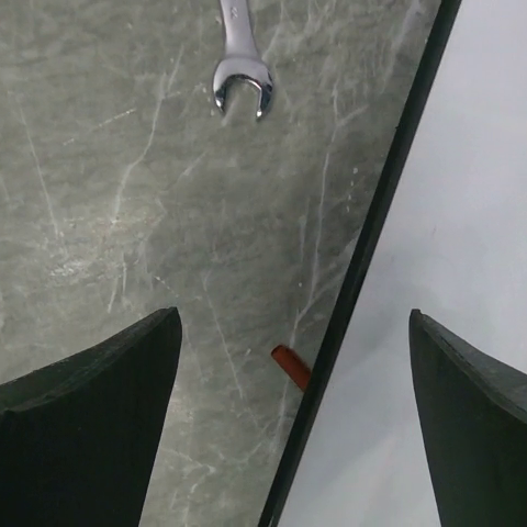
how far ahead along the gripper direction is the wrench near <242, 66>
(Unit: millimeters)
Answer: Roughly 234 millimeters ahead of the tips.
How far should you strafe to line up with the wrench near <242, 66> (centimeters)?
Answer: It comes to 4.6 centimeters to the left.
